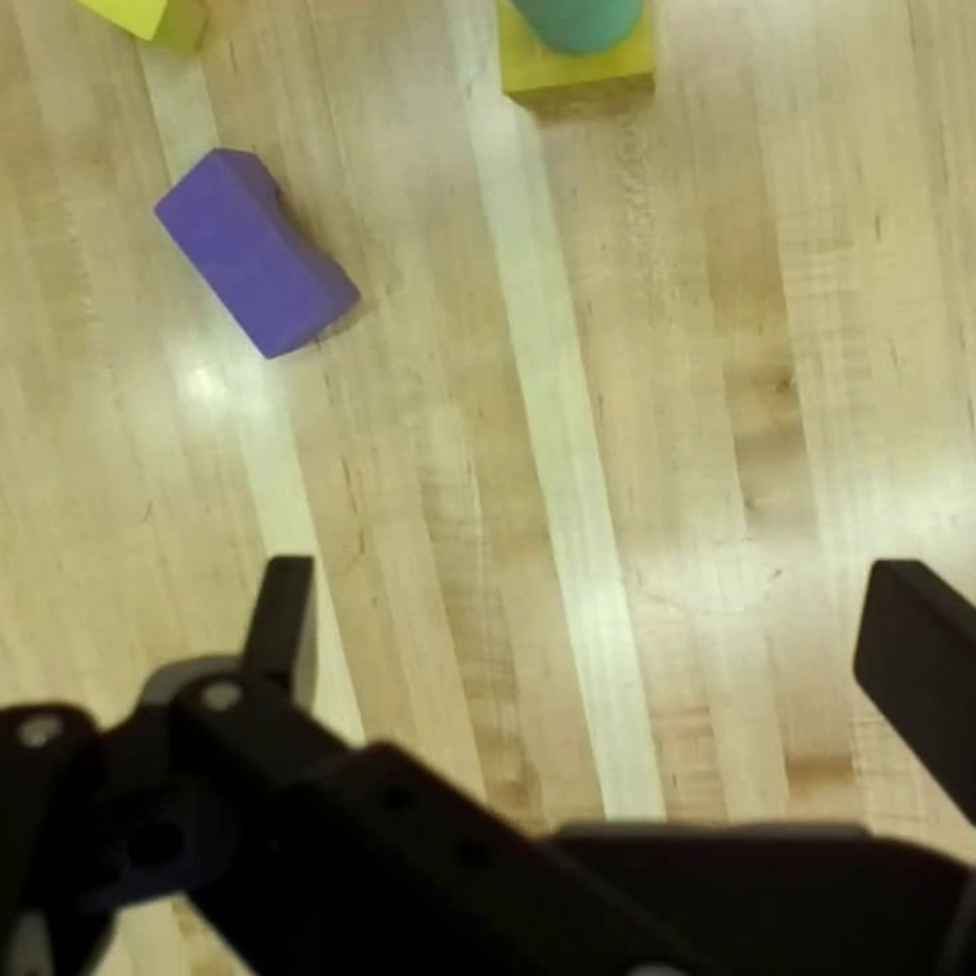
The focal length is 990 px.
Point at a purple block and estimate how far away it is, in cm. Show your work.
Pixel: (256, 256)
Edge pixels: (191, 167), (320, 335)
Span in the image = sqrt((320 - 191)^2 + (335 - 167)^2) = 212 px
Real span: about 8.0 cm
Distance = focal length * real span / span in the image = 990 * 8.0 / 212 = 37.4 cm
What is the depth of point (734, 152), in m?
0.369
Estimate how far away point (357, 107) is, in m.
0.401
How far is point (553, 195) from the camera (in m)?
0.390
